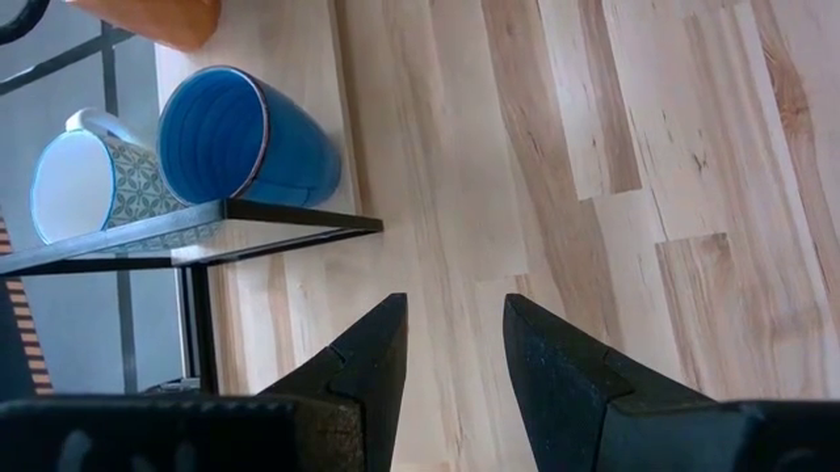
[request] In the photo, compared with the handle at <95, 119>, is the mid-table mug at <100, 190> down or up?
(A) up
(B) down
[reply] (B) down
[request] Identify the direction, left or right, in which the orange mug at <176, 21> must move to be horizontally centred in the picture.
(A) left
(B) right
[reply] (B) right
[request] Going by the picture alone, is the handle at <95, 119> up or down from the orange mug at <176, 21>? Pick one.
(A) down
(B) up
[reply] (A) down
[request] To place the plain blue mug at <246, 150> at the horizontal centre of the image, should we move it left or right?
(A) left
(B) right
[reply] (B) right
